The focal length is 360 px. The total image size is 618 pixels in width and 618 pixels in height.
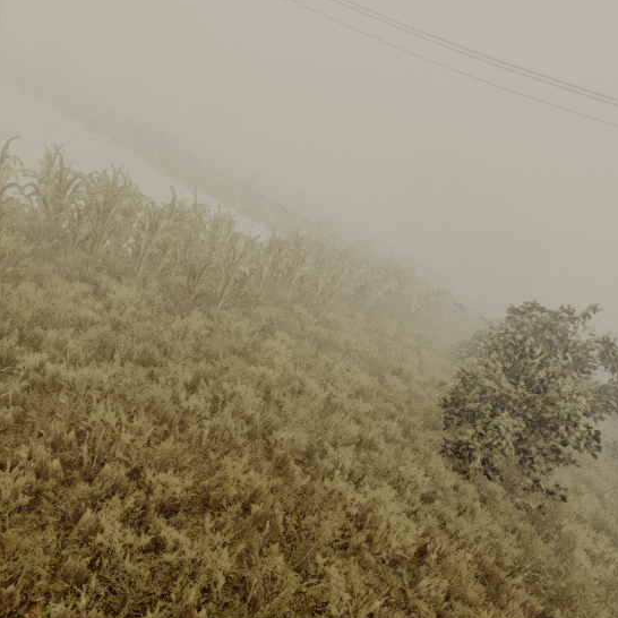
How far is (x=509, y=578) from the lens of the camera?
4.39m

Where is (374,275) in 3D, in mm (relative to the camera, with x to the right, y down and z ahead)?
(2960, -1488, 16281)

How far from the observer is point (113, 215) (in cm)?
668

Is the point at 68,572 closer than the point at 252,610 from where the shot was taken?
Yes

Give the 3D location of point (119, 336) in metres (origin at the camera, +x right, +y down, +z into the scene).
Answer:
(-2.69, 0.40, 5.26)

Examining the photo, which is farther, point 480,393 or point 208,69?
point 208,69

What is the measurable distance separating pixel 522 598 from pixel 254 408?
4138 millimetres

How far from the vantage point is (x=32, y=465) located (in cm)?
323

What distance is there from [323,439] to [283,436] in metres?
0.95

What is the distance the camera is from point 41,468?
3.31 m

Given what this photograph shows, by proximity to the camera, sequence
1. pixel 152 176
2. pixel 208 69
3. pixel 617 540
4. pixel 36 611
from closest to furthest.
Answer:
pixel 36 611
pixel 617 540
pixel 152 176
pixel 208 69

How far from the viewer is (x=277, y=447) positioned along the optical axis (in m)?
4.67

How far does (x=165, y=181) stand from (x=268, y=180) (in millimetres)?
24723

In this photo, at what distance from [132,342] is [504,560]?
5.83m

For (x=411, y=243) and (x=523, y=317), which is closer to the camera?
(x=523, y=317)

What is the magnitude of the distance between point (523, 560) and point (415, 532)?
1.96 meters

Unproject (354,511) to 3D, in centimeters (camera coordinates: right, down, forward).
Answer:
(55, 242, 423)

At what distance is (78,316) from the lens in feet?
17.7

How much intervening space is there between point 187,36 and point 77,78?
24968 millimetres

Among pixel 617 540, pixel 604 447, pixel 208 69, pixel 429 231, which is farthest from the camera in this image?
pixel 208 69

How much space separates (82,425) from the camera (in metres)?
3.75
